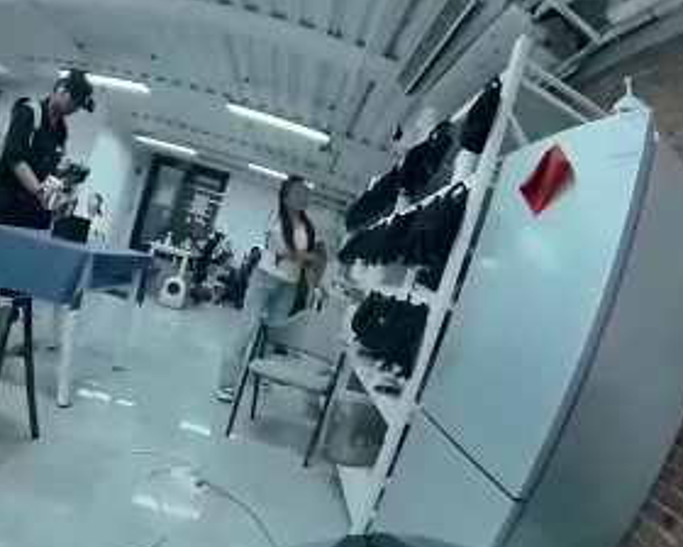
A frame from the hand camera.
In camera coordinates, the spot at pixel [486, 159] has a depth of 117.6 cm.
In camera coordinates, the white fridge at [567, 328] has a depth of 65.9 cm.
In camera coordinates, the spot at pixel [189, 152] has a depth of 472.9 cm.
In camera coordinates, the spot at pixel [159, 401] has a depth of 195.8 cm.
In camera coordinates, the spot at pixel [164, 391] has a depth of 211.4 cm.
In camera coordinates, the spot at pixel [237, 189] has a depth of 472.3 cm.
